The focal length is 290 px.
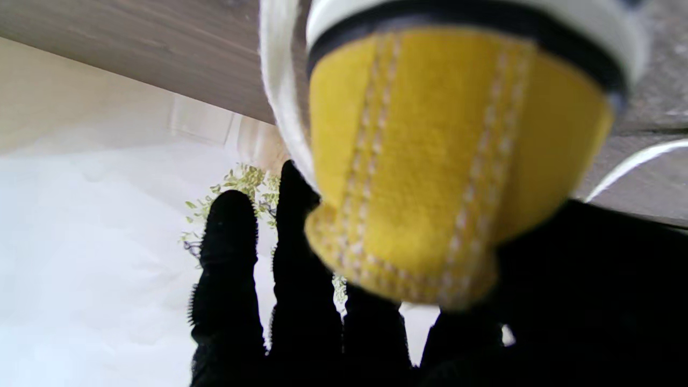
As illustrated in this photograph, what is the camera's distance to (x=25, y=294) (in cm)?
27.0

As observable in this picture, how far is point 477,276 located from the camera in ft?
0.198

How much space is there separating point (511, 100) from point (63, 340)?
1.376 ft

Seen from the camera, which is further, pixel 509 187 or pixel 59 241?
pixel 59 241

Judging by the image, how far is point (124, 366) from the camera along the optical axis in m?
0.316

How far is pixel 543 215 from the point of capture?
0.198ft

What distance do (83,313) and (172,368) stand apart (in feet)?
0.375

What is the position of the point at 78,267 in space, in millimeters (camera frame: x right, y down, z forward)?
(-260, 69, 287)

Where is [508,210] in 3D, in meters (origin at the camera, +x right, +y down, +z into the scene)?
(0.034, 0.002, 0.059)

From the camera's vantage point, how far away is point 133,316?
12.32 inches

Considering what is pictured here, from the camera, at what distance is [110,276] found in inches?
11.77

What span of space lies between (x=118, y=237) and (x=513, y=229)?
360mm

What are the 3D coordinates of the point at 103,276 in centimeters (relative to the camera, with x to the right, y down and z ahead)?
(-24.3, 7.9, 29.6)

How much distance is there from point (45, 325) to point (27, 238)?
8.7 centimetres

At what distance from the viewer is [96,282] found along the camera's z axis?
0.294 metres

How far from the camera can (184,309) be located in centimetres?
33.3

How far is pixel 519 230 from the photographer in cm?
6.1

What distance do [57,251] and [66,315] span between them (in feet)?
0.214

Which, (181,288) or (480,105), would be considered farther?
(181,288)

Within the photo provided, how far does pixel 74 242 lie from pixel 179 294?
0.365ft
